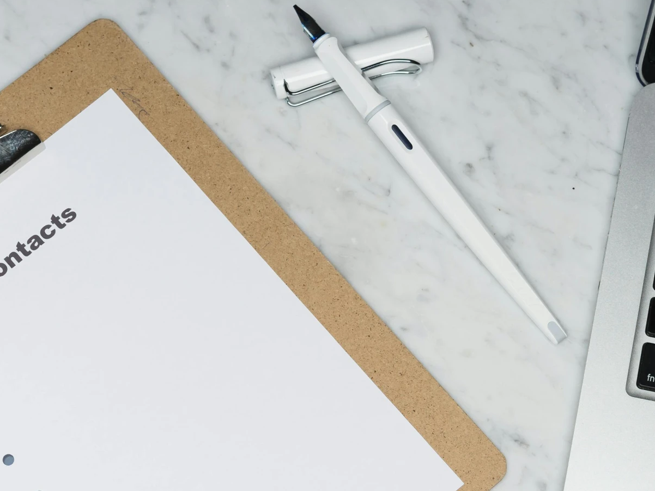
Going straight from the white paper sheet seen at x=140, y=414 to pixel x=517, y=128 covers 186 mm.
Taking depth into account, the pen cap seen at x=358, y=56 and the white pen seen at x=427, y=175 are 55 mm apart.
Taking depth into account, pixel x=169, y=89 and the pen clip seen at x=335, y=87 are 65 mm apart.
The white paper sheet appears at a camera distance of 445 mm.
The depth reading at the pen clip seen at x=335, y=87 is 468 mm.
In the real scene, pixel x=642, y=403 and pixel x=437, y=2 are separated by 180 mm, point to point.
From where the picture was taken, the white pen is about 458 mm away.
